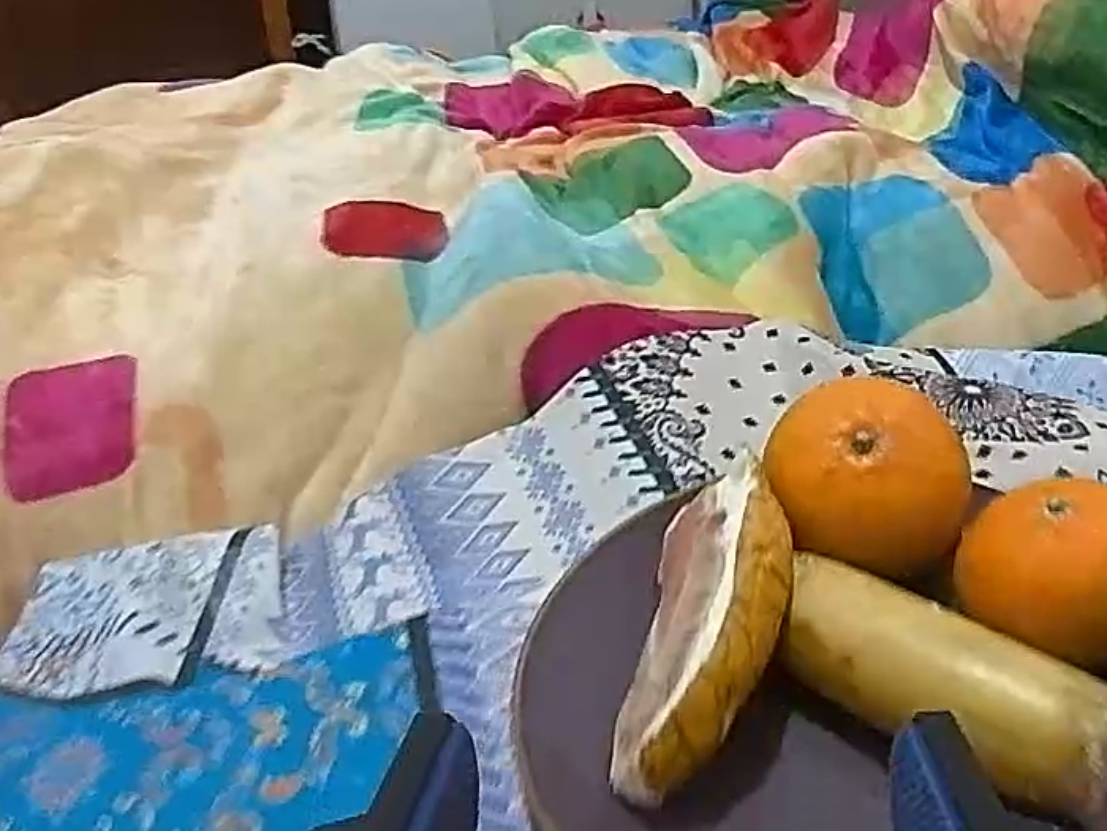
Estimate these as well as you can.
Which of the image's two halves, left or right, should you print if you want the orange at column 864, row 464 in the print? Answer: right
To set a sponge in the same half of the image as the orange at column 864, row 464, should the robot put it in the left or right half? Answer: right
